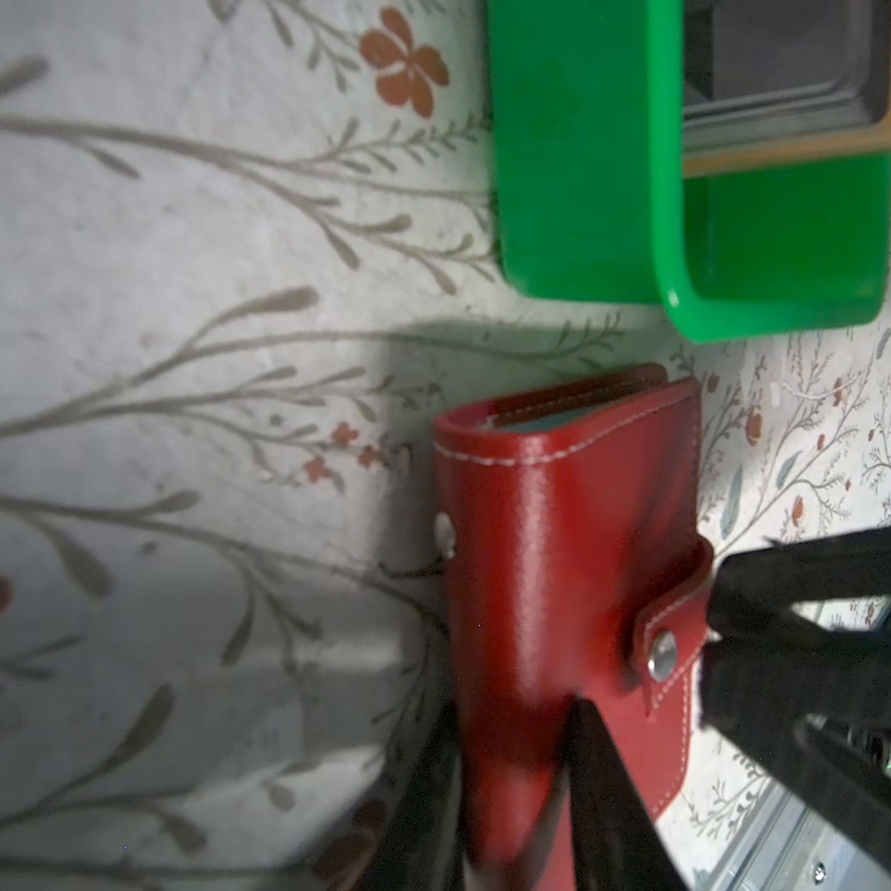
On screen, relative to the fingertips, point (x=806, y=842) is lower.
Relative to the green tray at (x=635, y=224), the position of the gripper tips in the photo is lower.
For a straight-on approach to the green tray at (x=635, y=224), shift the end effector 16 millimeters to the right and 83 millimeters up.
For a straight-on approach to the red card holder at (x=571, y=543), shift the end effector 9 millimeters to the right and 42 millimeters up.
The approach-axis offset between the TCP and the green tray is 6 millimeters.
